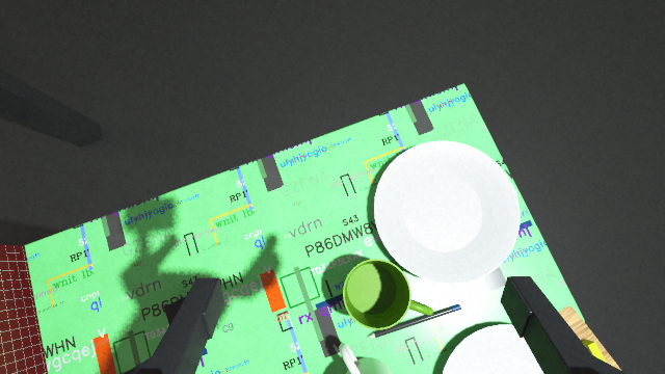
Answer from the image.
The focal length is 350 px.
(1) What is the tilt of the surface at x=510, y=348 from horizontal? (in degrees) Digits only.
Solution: 23
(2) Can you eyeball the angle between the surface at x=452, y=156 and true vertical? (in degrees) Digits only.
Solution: 60
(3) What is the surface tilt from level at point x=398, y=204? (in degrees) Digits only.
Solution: 21
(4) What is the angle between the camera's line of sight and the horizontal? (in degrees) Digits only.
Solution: 78
